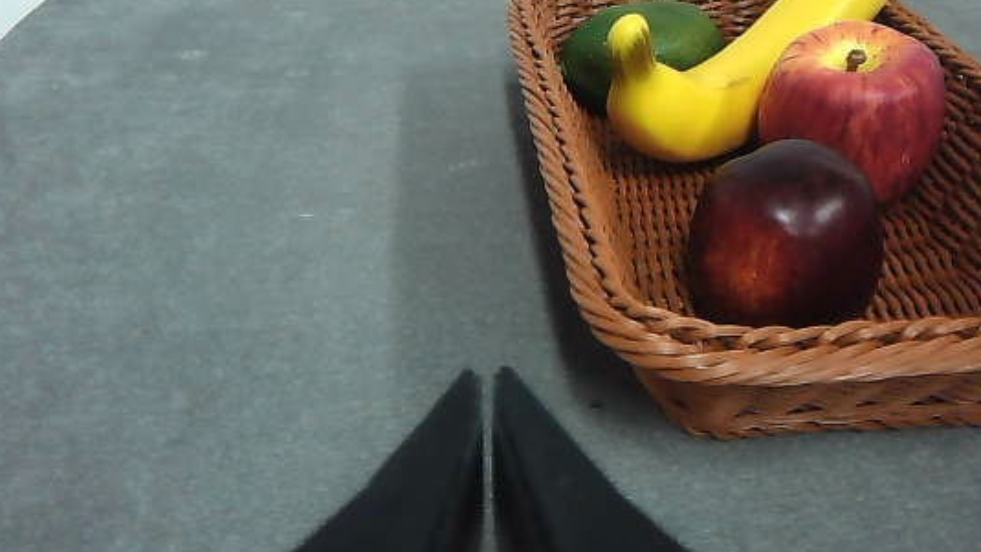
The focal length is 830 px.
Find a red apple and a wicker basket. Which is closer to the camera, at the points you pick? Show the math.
Red apple: at (855, 99), depth ≈ 31.2 cm
Wicker basket: at (805, 356), depth ≈ 21.0 cm
Comparison: 21.0 < 31.2
Closer to the camera: wicker basket
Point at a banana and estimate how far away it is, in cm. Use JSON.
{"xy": [750, 65], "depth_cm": 36.5}
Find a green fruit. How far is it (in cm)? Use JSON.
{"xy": [681, 33], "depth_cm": 39.4}
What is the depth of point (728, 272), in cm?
27.7
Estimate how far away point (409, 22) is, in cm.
56.6
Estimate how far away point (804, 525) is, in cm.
23.8
